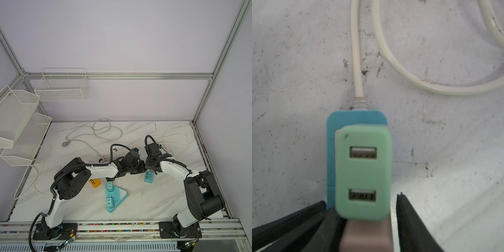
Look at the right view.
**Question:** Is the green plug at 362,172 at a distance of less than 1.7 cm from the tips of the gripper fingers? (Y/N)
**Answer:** N

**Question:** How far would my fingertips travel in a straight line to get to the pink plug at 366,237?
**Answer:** 1.1 in

